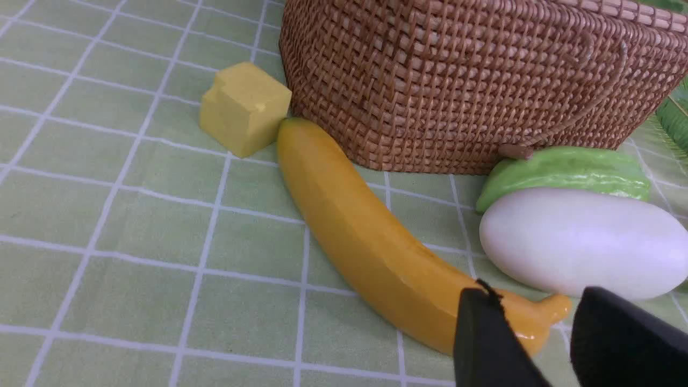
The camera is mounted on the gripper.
What's the z-distance of the white toy radish at (581, 241) from the camera?
Roughly 253mm from the viewpoint.

What depth would a depth sensor at the camera report for the long yellow toy banana at (371, 241)?
Roughly 230mm from the viewpoint.

Give me the range from the camera to point (96, 45).
308mm.

depth of point (481, 322)
I'd say 95mm.

How far from the camera would you say point (205, 259) is?
It's roughly 230mm from the lens.

What distance is there between point (289, 188) and the white toy radish at (581, 241)?
About 157mm, straight-line.

If I drew a straight line from point (622, 220) to the long yellow toy banana at (371, 241), how long would it be?
Just about 139mm.

Let me know the depth of point (378, 360).
It's 224mm away.

